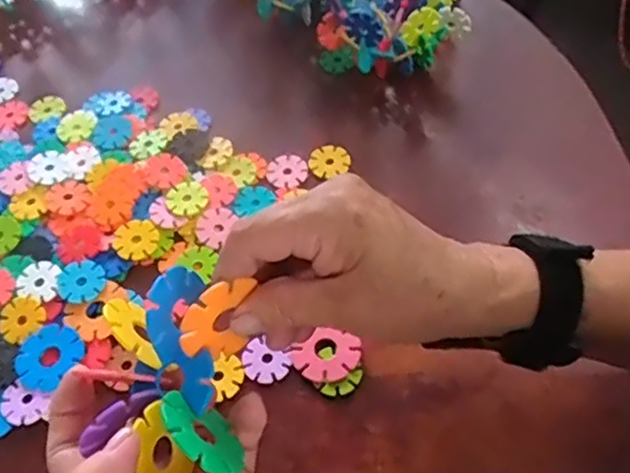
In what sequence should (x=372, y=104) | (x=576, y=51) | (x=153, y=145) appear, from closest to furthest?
(x=153, y=145) < (x=372, y=104) < (x=576, y=51)

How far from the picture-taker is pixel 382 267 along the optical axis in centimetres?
25.5

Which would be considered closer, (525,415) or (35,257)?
(525,415)

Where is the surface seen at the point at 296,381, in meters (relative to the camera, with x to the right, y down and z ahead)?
(-0.011, 0.090, 0.393)

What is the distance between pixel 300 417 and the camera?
0.381m

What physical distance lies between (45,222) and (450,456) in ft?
1.053

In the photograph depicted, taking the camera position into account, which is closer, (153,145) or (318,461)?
(318,461)

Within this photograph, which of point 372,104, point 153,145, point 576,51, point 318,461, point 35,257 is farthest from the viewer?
point 576,51

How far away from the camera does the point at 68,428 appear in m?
0.292

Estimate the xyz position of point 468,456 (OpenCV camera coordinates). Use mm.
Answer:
(86, 124, 357)

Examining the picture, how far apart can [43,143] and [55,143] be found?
1.4cm

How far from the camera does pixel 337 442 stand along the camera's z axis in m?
0.370

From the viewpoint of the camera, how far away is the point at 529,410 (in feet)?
1.210

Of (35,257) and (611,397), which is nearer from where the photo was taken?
(611,397)

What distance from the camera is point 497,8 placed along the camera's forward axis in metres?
0.566

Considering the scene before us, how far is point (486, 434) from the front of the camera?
0.364 meters

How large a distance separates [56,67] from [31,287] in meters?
0.265

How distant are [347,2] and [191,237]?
0.232m

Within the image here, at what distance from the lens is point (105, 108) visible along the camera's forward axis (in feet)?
1.728

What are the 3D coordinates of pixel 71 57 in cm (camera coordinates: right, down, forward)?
(-23.4, -17.3, 61.1)

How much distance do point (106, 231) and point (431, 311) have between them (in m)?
0.278

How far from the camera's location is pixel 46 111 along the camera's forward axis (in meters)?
0.533

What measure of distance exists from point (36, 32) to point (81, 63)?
2.27 inches
